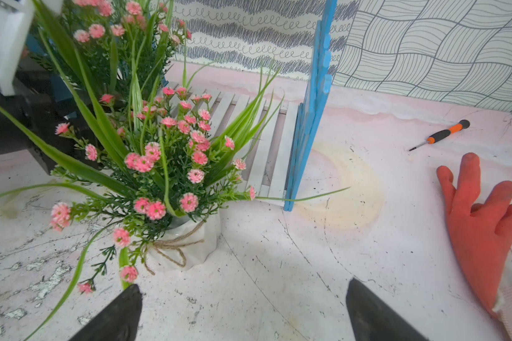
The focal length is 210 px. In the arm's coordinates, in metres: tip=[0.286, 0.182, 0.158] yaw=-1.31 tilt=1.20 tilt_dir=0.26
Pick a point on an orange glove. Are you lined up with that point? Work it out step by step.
Orange glove: pixel (484, 227)
Spot straight below the gripper: (240, 339)
Offset right in the image: about 0.279 m
Offset up in the image: about 0.095 m
Image right, in the arm's axes = (cos(yaw), sin(yaw)) = (cos(-1.31), sin(-1.31)) = (0.258, -0.966)
Image up, in the arm's axes = (-sin(yaw), cos(yaw)) = (0.966, 0.258)
Move = offset right * image right + offset up * image up = 0.279 * (0.258, -0.966) + 0.095 * (0.966, 0.258) = (0.164, -0.245) m
New position = tip + move = (0.286, 0.182) + (0.164, -0.245) = (0.450, -0.063) m
Distance to move = sqrt(0.164^2 + (-0.245)^2) = 0.295 m
Lined up (within 0.02 m)? 0.295 >= 0.02, so no
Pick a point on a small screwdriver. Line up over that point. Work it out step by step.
Small screwdriver: pixel (438, 136)
Spot straight below the gripper: (240, 339)
Offset right in the image: about 0.336 m
Offset up in the image: about 0.263 m
Image right, in the arm's axes = (cos(yaw), sin(yaw)) = (cos(-1.31), sin(-1.31)) = (0.258, -0.966)
Image up, in the arm's axes = (-sin(yaw), cos(yaw)) = (0.966, 0.258)
Move = offset right * image right + offset up * image up = 0.336 * (0.258, -0.966) + 0.263 * (0.966, 0.258) = (0.341, -0.257) m
New position = tip + move = (0.286, 0.182) + (0.341, -0.257) = (0.627, -0.075) m
Distance to move = sqrt(0.341^2 + (-0.257)^2) = 0.427 m
Lined up before the move (within 0.02 m)? 0.427 >= 0.02, so no
